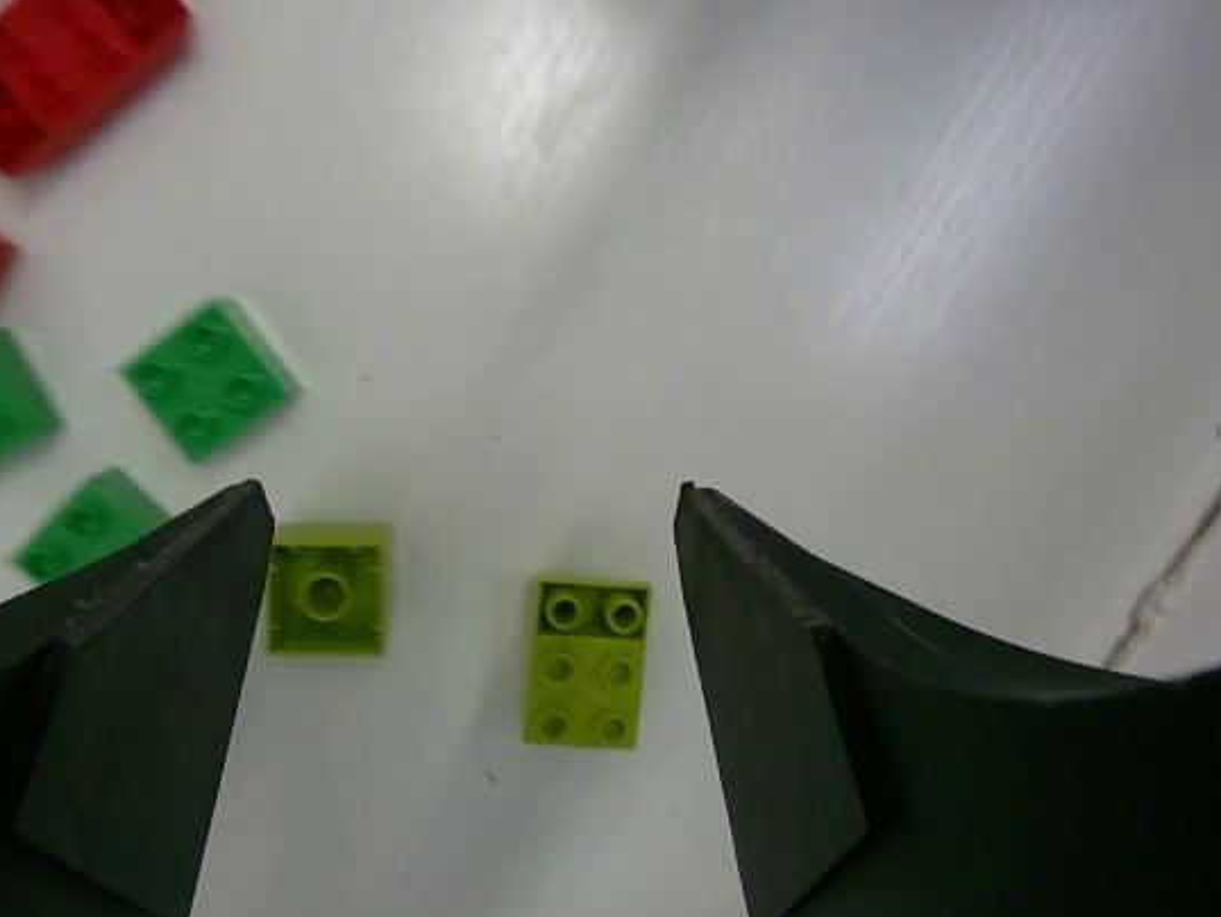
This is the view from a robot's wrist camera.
> Could you tell me the width of the green brick?
A) 1.7 cm
B) 3.4 cm
B
> Depth of the green brick from the viewer?
A) 23.0 cm
B) 50.4 cm
A
> So how far is the table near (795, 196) from the green brick near (212, 380)?
A) 16.5 cm
B) 10.5 cm
A
